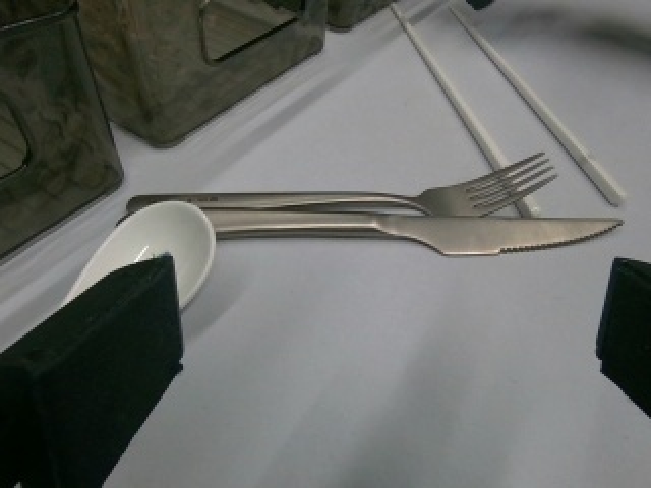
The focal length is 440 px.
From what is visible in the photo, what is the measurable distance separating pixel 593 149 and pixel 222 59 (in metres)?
0.219

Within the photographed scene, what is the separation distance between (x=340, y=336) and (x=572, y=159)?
18.4 centimetres

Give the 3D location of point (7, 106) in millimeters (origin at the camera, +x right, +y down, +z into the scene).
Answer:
(-105, -45, 151)

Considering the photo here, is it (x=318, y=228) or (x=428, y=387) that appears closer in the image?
(x=428, y=387)

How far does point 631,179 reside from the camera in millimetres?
242

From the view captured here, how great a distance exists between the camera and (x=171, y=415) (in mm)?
143

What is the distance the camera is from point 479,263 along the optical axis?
193 millimetres

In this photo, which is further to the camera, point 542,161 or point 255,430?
point 542,161

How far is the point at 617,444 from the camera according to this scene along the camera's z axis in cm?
14.6

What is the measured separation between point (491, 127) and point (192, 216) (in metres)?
0.188

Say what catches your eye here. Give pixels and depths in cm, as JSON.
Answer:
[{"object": "knife", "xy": [428, 230], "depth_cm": 20.0}, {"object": "white spoon", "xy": [147, 245], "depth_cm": 17.3}, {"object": "steel fork", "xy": [326, 200], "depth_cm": 20.7}]

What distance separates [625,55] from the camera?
0.345 metres

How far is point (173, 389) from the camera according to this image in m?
0.148

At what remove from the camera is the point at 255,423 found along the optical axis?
143mm

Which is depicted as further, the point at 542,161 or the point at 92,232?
the point at 542,161

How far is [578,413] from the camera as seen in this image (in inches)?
5.97

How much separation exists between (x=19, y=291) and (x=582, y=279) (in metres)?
0.230

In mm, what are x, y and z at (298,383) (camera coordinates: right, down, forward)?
(-9, 48, 153)
